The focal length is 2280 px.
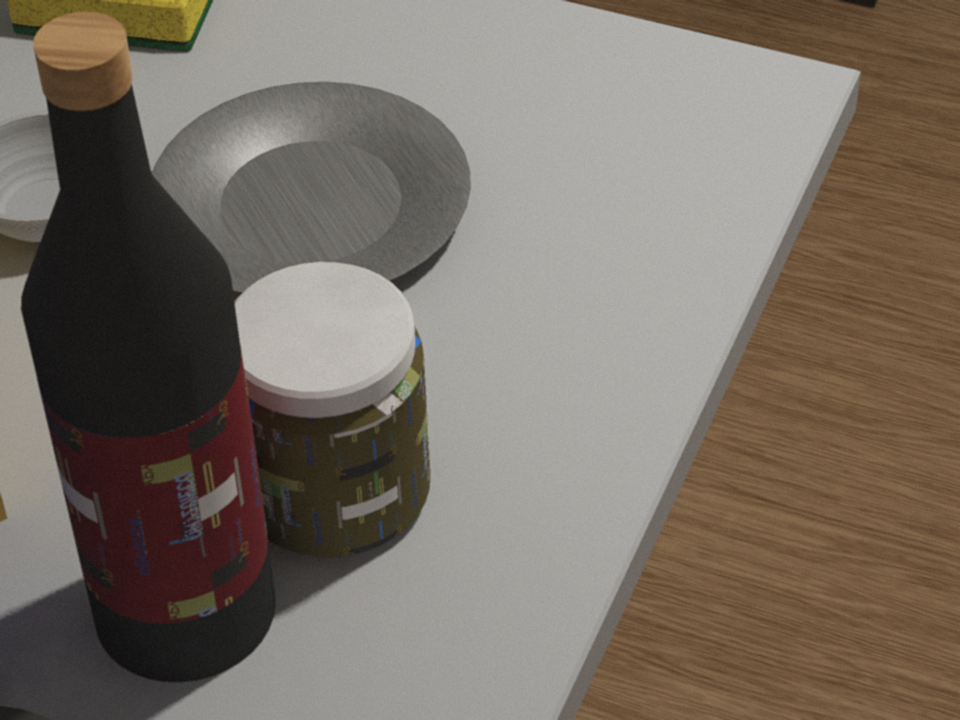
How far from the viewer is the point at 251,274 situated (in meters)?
1.077

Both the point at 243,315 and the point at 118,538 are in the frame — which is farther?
the point at 243,315

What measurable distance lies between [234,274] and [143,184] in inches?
11.90

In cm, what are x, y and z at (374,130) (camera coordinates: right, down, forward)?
(-5.3, -11.6, 115.1)

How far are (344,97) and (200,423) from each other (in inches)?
14.61

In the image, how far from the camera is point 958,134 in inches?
88.46

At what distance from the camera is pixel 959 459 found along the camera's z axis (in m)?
1.955

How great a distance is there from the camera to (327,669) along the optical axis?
93.3 cm

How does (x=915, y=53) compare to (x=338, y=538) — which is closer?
(x=338, y=538)

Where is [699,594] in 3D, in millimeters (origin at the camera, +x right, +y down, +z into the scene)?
(179, 191, 1861)

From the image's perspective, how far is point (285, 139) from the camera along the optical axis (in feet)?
3.786

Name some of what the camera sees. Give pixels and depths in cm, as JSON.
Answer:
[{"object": "jar", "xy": [335, 407], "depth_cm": 90.4}]

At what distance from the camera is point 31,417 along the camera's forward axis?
1033 mm

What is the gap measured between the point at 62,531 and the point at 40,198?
8.39 inches

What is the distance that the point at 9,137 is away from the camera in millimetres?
1129

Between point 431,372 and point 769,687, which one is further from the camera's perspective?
point 769,687

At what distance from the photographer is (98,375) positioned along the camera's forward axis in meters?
0.799

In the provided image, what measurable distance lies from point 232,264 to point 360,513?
7.31 inches
